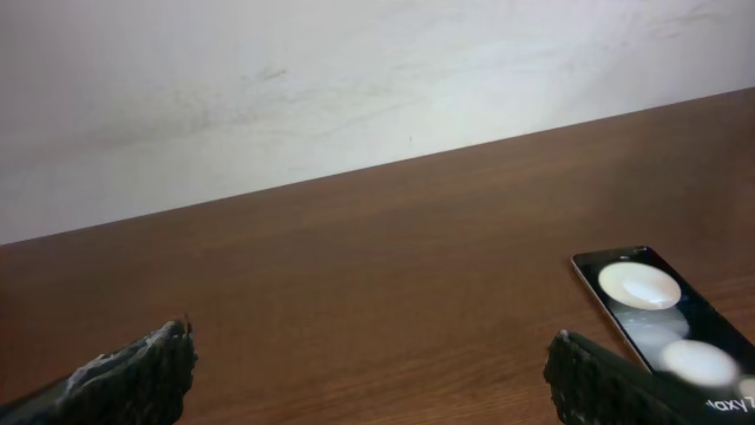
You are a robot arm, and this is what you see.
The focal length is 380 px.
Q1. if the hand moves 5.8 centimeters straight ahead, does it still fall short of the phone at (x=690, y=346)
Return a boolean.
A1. True

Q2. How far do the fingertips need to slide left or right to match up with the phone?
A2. 21.4 centimeters to the right.

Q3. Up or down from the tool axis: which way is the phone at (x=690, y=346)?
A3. Down.

